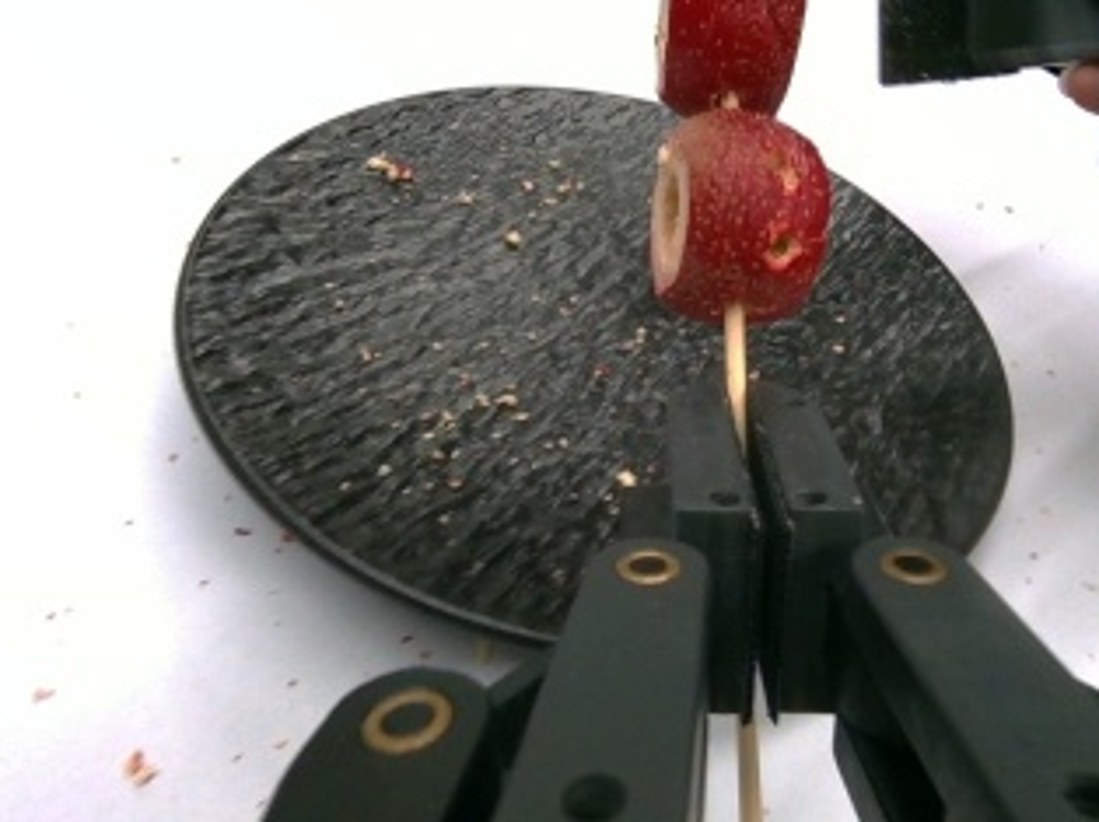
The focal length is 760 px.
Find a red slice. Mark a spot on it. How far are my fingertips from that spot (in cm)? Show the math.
Where the fingertips would meet: at (723, 453), depth ~ 11.4 cm
Red slice: at (743, 194), depth ~ 8.7 cm
Ahead = object depth - fingertip depth = 8.7 - 11.4 = -2.7 cm
Right of the fingertips ~ 0.0 cm
Down from the fingertips ~ -3.1 cm
Straight-line distance = sqrt(ahead**2 + right**2 + down**2) = sqrt((-2.7)**2 + 0.0**2 + (-3.1)**2) = 4.1 cm
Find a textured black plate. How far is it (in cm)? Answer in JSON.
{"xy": [432, 372], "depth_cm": 17.9}
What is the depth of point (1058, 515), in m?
0.208
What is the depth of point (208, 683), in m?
0.134
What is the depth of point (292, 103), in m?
0.264
